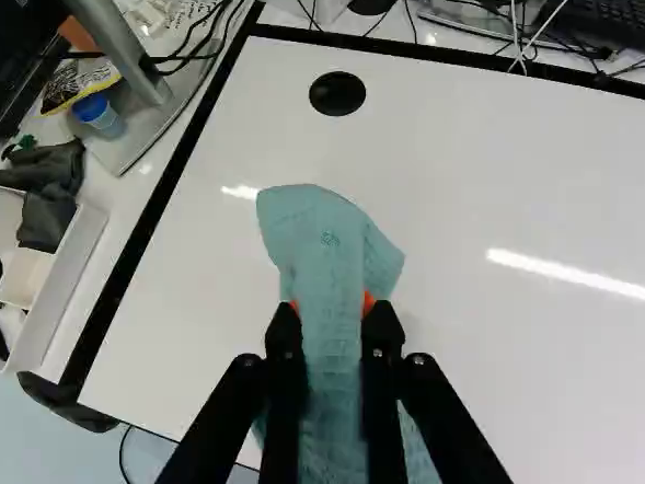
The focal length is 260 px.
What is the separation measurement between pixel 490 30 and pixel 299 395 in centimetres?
58.7

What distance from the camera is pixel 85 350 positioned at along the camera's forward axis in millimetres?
369

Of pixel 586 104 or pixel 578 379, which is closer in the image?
pixel 578 379

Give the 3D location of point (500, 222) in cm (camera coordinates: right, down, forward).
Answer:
(23.0, -2.5, 32.8)

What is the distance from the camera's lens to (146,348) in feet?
1.02

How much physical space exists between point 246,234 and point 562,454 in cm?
42.9

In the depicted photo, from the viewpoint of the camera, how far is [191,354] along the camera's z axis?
307 mm

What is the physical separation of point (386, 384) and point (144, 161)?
1.736 feet

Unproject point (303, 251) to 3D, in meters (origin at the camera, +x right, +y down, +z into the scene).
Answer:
(-0.009, 0.005, 0.129)

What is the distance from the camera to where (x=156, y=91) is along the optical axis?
1.524 ft

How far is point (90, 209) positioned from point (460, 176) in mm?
546

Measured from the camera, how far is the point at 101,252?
1.359ft

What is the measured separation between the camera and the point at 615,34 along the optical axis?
0.38m

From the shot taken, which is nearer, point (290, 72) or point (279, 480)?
point (279, 480)

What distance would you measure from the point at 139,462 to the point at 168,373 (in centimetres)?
102.0

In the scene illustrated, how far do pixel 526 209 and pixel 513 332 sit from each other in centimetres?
16.0

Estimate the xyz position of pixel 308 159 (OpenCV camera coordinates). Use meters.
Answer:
(-0.020, -0.119, 0.381)

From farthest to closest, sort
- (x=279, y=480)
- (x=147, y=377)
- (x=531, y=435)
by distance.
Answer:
(x=147, y=377) > (x=531, y=435) > (x=279, y=480)

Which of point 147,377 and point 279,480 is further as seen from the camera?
point 147,377

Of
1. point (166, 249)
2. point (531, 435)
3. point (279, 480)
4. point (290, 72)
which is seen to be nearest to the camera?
point (279, 480)

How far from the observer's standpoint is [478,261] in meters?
0.32

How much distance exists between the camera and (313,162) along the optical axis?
0.38m

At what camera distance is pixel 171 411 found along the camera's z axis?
289mm
